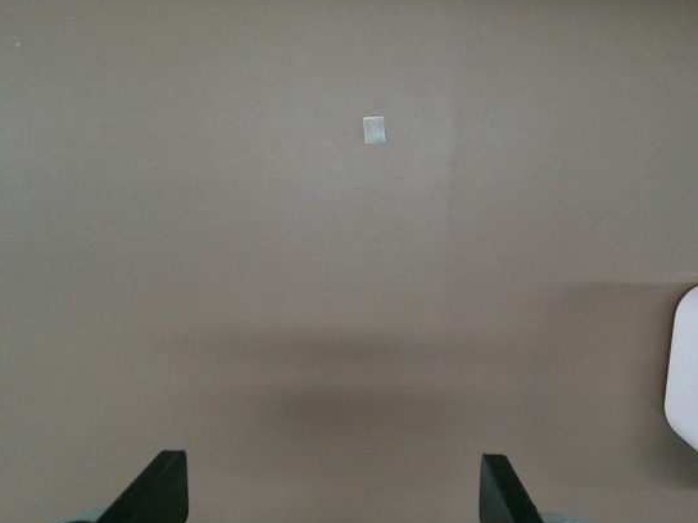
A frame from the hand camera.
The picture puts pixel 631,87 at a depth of 560 millimeters.
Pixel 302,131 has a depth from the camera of 582 millimeters.
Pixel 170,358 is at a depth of 610 millimeters.
